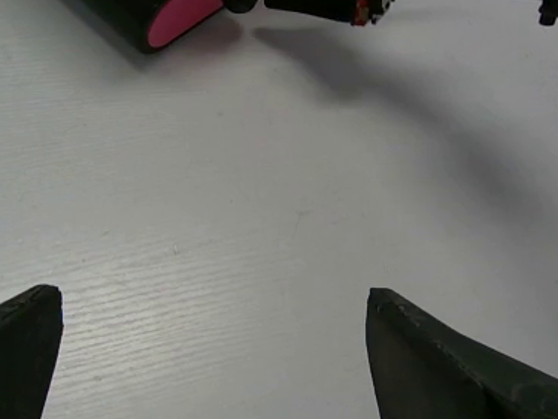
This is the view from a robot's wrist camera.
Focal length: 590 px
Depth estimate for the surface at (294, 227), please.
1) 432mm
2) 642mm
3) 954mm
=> 1
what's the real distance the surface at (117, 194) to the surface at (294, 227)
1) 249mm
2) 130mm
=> 2
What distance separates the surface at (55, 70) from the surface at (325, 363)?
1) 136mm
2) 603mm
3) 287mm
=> 3
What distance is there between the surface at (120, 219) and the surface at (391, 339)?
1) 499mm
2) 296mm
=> 2
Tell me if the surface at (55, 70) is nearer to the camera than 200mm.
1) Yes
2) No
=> 2
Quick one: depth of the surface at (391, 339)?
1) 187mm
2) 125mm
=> 2
